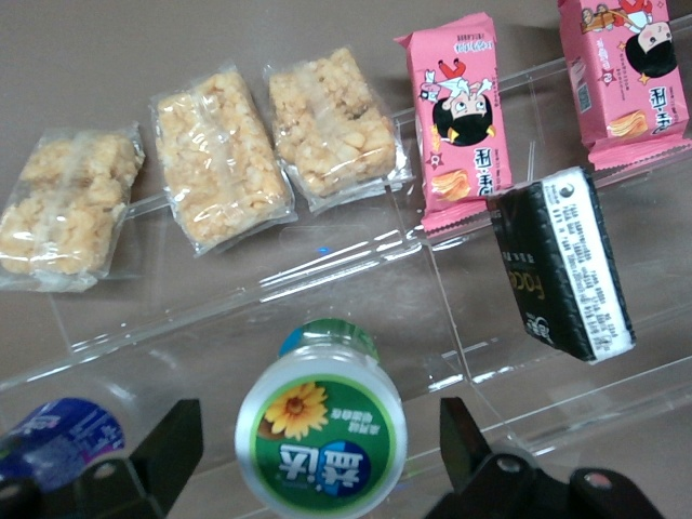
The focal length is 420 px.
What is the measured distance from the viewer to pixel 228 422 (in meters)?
0.293

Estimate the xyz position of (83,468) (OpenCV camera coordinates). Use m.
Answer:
(-0.114, 0.089, 0.176)

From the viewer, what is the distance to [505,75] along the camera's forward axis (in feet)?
0.975

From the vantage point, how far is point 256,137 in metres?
0.254

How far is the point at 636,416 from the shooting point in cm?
30.0

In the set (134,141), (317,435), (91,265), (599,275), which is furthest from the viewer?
(134,141)

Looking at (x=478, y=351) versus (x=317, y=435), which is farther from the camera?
(x=478, y=351)

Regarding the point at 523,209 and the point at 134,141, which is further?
the point at 134,141

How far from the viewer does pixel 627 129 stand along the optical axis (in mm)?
235

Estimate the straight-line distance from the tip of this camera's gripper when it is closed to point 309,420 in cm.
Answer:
2.6

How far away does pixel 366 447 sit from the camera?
0.130m

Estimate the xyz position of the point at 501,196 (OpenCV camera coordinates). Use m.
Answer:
(0.066, -0.028, 0.183)

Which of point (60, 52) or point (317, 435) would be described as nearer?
point (317, 435)

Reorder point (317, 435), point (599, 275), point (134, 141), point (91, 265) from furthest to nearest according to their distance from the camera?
point (134, 141)
point (91, 265)
point (599, 275)
point (317, 435)

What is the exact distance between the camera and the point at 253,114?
0.867 ft

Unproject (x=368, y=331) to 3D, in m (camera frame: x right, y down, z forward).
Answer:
(0.012, 0.050, 0.294)

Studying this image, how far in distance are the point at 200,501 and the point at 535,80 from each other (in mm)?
384

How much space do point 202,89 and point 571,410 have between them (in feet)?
1.112

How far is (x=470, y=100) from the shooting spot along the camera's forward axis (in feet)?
0.758

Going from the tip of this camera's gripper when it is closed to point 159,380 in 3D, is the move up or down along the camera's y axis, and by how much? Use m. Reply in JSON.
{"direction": "down", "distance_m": 0.031}

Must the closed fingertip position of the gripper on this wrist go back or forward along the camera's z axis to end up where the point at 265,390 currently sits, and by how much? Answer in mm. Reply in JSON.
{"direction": "back", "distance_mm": 25}

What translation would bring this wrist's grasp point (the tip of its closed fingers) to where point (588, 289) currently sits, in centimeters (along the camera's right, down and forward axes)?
(10.1, -4.2, 0.4)

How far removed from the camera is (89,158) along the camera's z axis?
263 mm

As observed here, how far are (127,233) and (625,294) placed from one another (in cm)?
35.9

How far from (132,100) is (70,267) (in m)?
0.130

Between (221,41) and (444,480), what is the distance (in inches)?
13.83

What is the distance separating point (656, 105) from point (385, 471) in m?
0.247
